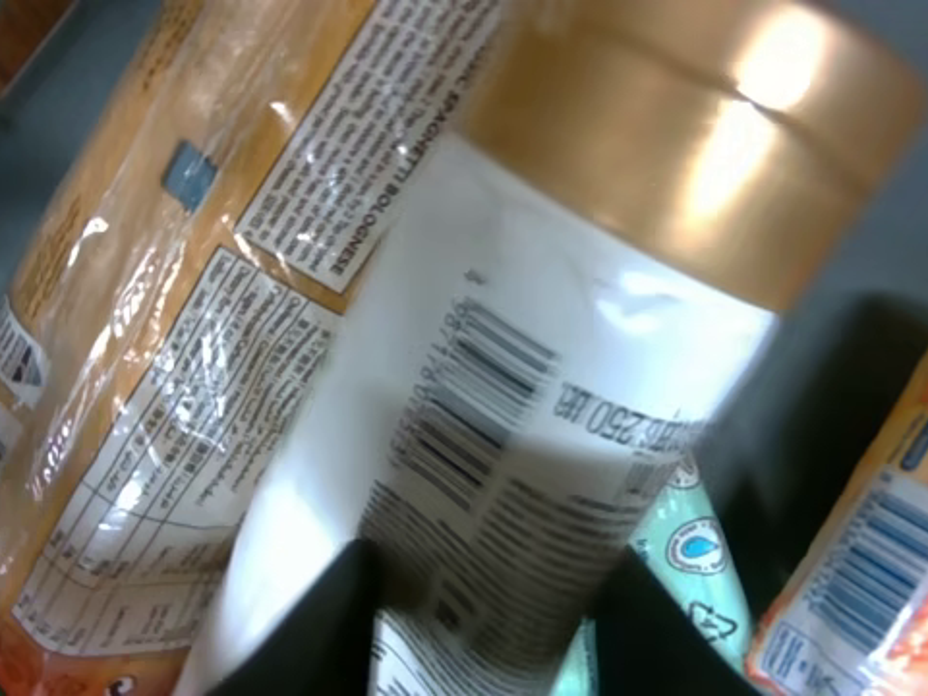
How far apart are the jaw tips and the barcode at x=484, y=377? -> approx 0.037m
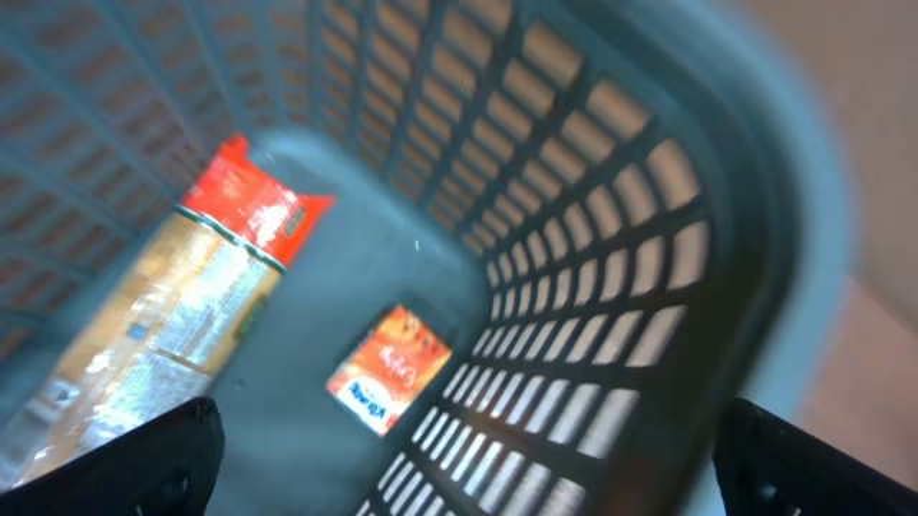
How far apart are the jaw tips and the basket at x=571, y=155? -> approx 0.162m
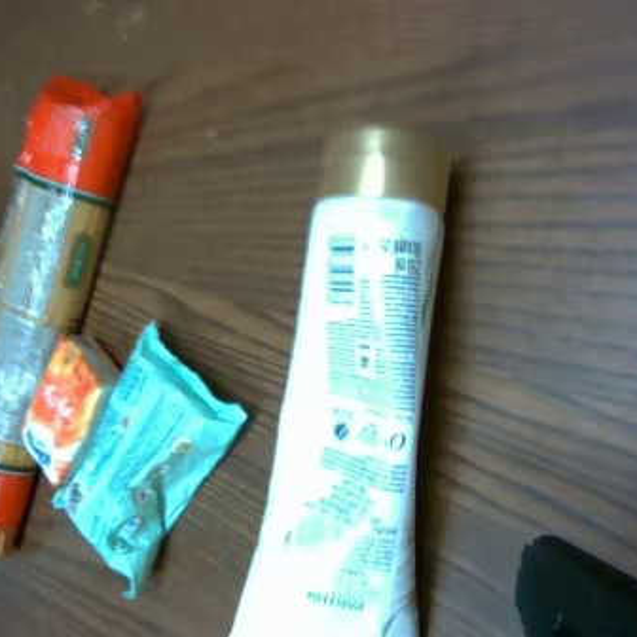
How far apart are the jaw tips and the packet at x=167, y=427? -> approx 0.210m
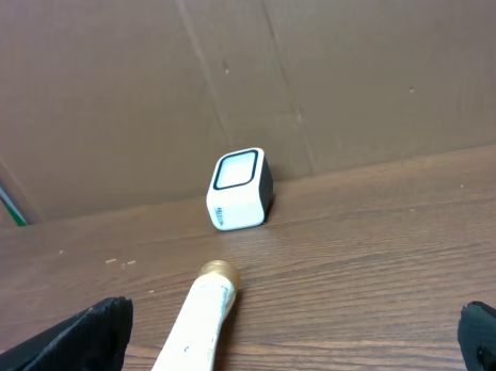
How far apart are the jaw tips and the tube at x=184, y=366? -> approx 0.242m
